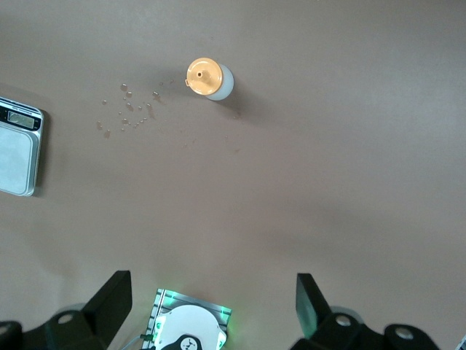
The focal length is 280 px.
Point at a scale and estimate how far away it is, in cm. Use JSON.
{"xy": [22, 120], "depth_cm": 58.8}
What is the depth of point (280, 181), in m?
0.622
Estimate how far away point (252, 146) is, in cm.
60.4
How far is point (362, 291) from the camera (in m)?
0.685
